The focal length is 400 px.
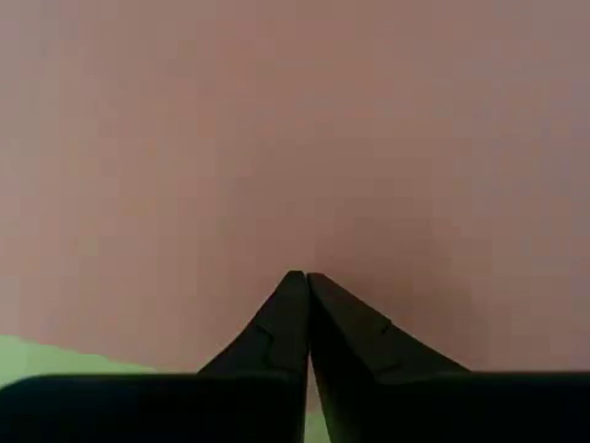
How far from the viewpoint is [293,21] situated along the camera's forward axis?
0.407 ft

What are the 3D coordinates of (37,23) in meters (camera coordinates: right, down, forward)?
(-0.096, -0.074, 0.143)

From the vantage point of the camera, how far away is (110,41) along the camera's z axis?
0.14m

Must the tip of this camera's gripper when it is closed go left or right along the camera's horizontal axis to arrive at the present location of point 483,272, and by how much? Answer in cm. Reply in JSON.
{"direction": "right", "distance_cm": 4.4}

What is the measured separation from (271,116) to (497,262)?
7.5 centimetres

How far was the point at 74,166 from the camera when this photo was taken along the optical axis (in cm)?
13.1

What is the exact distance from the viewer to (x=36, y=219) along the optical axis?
13.0 centimetres

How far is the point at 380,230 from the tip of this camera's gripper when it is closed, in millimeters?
25

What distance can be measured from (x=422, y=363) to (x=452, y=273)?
0.167 ft

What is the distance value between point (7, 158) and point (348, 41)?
0.12 m

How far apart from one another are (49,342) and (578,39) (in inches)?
7.01

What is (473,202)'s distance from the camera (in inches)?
4.27

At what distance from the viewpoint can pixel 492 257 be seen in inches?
4.15

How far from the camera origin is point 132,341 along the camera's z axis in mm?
116

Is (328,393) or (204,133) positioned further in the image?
(204,133)

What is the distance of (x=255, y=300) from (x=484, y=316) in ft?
0.20

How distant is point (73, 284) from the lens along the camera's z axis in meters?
0.12

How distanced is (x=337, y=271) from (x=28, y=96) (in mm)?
127

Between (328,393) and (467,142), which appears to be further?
(467,142)

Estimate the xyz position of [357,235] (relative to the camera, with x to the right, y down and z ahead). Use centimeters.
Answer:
(1.7, 0.4, 11.2)

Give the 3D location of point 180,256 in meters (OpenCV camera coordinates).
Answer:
(-0.035, 0.011, 0.119)

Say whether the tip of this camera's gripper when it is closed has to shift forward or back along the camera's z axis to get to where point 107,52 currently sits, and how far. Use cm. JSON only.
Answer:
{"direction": "forward", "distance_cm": 2.6}

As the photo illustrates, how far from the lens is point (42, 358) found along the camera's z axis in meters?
0.12

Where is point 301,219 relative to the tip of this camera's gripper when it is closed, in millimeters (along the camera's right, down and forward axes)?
(-3, -20, 6)
